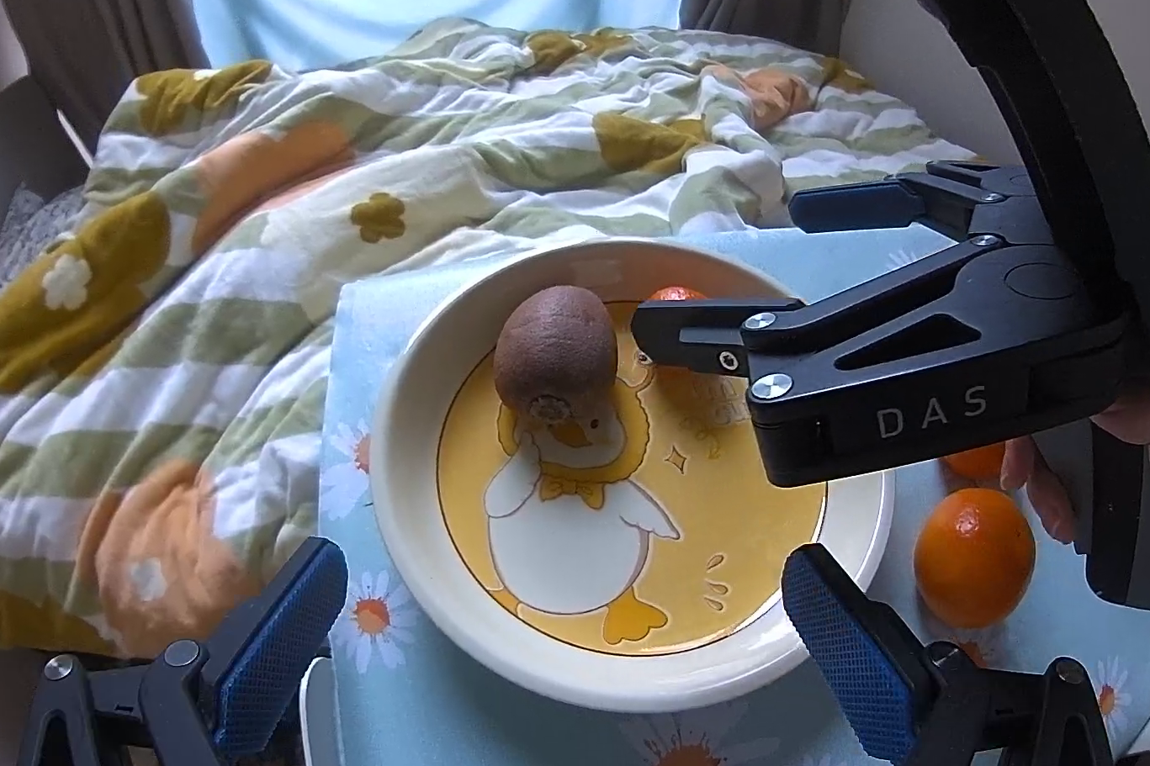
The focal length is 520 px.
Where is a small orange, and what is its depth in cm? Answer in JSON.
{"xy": [974, 547], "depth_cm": 14.1}
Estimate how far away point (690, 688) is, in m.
0.14
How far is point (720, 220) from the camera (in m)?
0.47
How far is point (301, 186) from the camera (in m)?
0.58
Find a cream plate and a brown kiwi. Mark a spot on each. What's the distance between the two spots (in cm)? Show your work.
Cream plate: pixel (605, 562), depth ~ 18.4 cm
Brown kiwi: pixel (553, 365), depth ~ 19.3 cm
Difference in the image plane ~ 7.5 cm
Depth difference = 19.3 - 18.4 = 0.9 cm
Total distance = sqrt(difference in the image plane**2 + depth difference**2) = sqrt(7.5**2 + 0.9**2) = 7.6 cm
